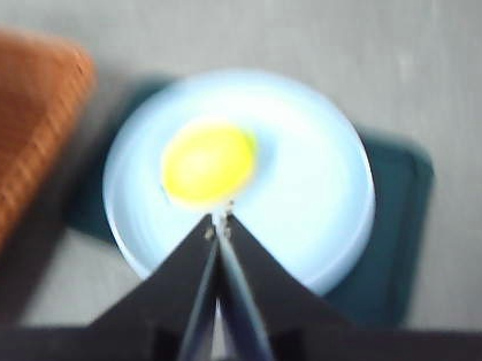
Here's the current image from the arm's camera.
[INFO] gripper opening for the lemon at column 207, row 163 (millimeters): 66
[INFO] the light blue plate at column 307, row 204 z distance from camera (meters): 0.39
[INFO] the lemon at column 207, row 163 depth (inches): 14
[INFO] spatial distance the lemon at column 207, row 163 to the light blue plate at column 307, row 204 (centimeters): 9
